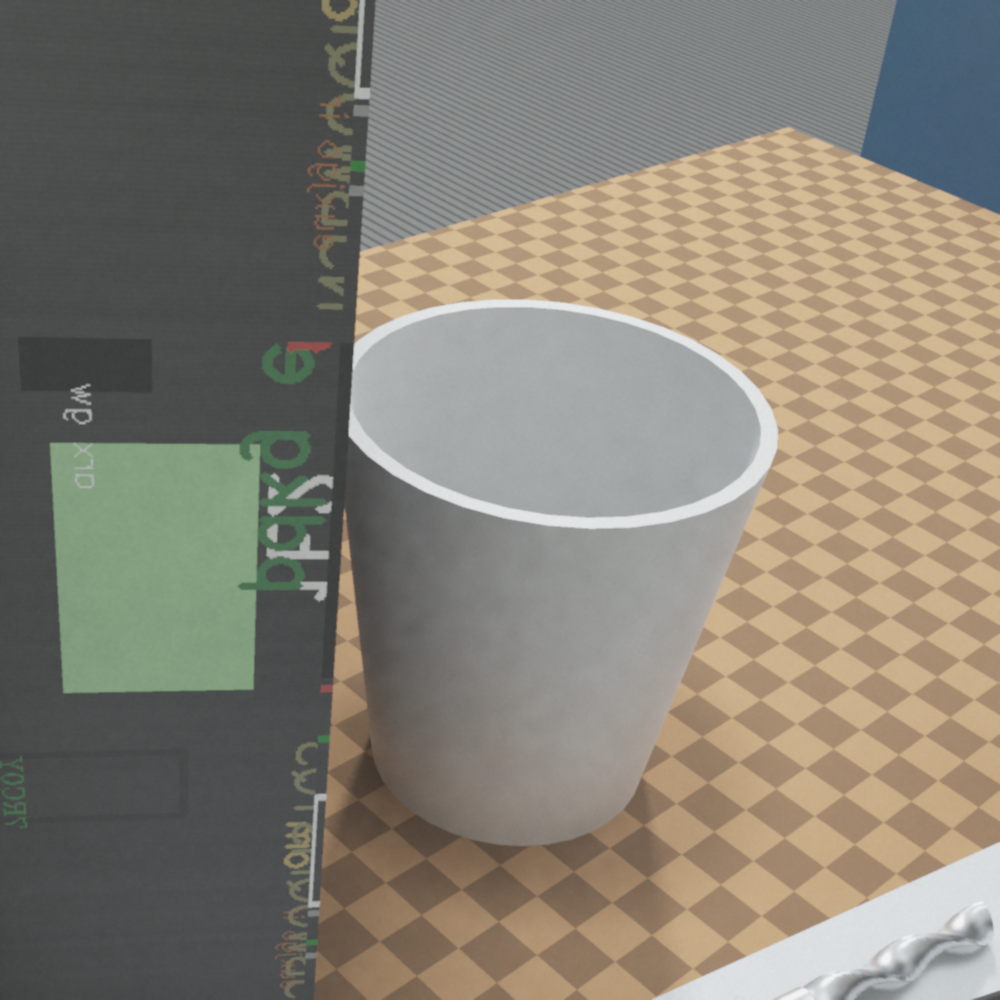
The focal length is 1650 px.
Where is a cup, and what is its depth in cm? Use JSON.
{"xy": [529, 608], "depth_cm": 27.9}
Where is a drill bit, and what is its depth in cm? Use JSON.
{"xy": [900, 958], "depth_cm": 29.8}
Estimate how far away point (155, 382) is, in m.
0.18
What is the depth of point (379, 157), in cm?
304.4
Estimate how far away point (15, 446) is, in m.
0.18
